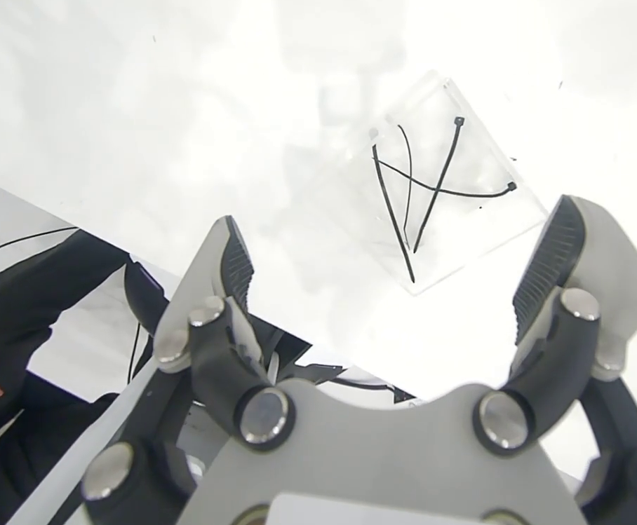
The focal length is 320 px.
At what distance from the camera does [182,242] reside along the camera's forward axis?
26.6cm

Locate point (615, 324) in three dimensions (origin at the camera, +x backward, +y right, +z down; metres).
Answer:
(-0.065, 0.070, 0.015)

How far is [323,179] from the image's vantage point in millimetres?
204

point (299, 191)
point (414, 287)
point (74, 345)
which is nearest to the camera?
point (299, 191)

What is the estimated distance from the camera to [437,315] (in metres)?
0.26

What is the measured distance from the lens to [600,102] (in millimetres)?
131

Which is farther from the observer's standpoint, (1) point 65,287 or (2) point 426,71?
(1) point 65,287

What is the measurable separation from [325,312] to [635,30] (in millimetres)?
277

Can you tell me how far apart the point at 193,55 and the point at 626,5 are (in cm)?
23.0

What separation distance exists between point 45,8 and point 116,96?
51 millimetres

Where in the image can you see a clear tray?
(495, 166)

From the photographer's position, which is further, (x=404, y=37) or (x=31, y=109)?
(x=31, y=109)

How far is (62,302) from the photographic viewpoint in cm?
81.0

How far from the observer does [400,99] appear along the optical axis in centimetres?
15.9

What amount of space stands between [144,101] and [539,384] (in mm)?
238

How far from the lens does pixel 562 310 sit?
6.7 centimetres

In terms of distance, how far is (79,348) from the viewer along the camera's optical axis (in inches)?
67.84

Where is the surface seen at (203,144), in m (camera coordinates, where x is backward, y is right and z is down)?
(-0.209, -0.072, -0.078)
